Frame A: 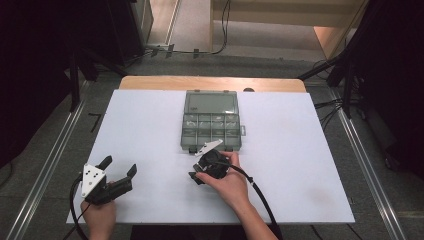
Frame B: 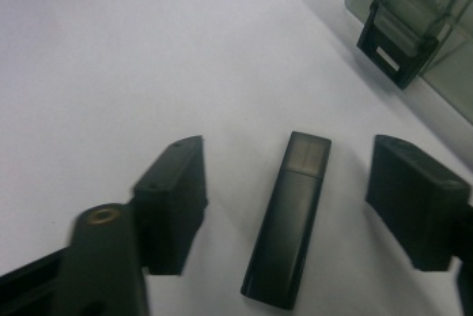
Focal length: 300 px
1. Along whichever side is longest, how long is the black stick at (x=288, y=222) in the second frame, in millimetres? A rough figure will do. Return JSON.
{"estimate_mm": 60}
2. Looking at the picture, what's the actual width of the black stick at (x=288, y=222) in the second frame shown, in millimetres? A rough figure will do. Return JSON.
{"estimate_mm": 16}
